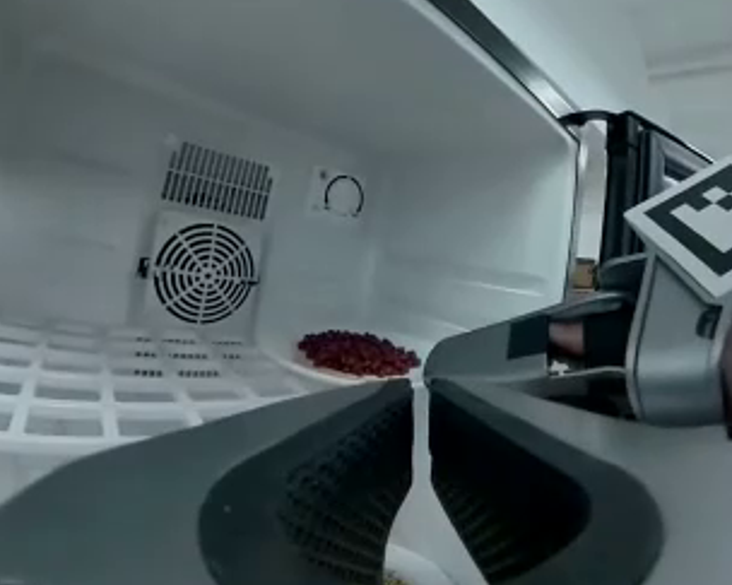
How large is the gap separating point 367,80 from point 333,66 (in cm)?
2.3

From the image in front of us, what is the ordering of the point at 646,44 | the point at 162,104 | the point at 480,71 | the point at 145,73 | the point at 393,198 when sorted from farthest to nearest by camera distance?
the point at 646,44
the point at 393,198
the point at 162,104
the point at 145,73
the point at 480,71

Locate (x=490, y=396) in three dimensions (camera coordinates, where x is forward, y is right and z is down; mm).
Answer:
(97, 33, 29)

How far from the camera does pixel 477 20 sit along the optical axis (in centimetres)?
13.9

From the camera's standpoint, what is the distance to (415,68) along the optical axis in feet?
0.543

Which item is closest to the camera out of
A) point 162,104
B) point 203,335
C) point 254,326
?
point 162,104

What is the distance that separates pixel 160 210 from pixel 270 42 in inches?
6.56

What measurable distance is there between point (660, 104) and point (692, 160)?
4782mm

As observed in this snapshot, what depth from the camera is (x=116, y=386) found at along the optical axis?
0.169m

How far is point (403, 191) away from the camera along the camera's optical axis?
0.356 m

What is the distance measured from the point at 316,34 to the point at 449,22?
0.064 m

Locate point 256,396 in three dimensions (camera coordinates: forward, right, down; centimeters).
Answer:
(19.8, -5.8, 5.6)

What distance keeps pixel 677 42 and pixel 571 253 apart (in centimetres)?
427.7

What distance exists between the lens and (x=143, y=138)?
241 mm

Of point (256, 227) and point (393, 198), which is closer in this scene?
point (256, 227)

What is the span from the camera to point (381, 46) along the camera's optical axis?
0.149 meters

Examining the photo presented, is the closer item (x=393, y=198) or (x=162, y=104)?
(x=162, y=104)

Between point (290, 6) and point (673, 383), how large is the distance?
0.196 metres

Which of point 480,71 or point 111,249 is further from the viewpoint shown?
point 111,249

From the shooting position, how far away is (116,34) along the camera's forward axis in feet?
0.499

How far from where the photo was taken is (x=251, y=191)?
0.992ft

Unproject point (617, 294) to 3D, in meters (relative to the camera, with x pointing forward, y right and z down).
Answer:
(0.126, 0.099, 0.005)

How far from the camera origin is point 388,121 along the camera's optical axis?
0.244 m
